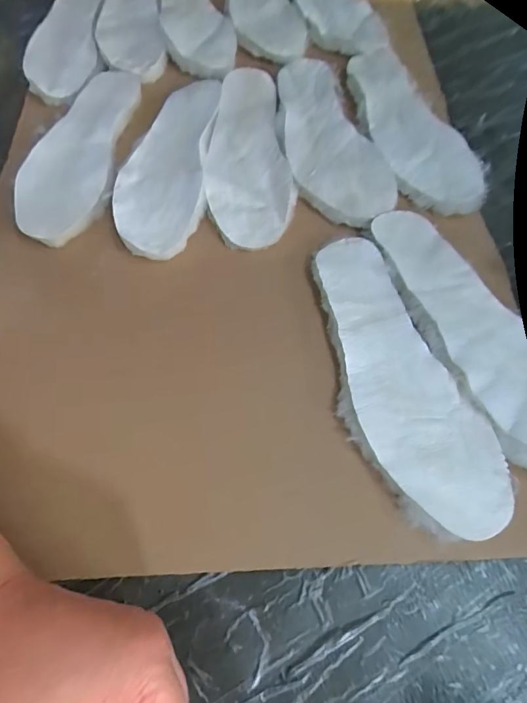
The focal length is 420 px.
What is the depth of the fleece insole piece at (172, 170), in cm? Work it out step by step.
Edge pixels: (180, 88), (159, 260)
Actual size ≈ 18.1 cm
Size in the image = √((180 - 159)² + (260 - 88)²) = 173 px
Depth = focal length · actual size / size in the image = 420 · 18.1 / 173 = 43.9 cm
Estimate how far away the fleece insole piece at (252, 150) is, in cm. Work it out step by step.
Edge pixels: (228, 73), (264, 249)
Actual size ≈ 19.0 cm
Size in the image = √((264 - 228)² + (249 - 73)²) = 180 px
Depth = focal length · actual size / size in the image = 420 · 19.0 / 180 = 44.3 cm
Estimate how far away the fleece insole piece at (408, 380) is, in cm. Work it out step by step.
Edge pixels: (312, 258), (490, 537)
Actual size ≈ 25.8 cm
Size in the image = √((490 - 312)² + (537 - 258)²) = 331 px
Depth = focal length · actual size / size in the image = 420 · 25.8 / 331 = 32.7 cm
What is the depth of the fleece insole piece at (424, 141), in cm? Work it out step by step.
Edge pixels: (353, 56), (468, 214)
Actual size ≈ 21.4 cm
Size in the image = √((468 - 353)² + (214 - 56)²) = 195 px
Depth = focal length · actual size / size in the image = 420 · 21.4 / 195 = 46.1 cm
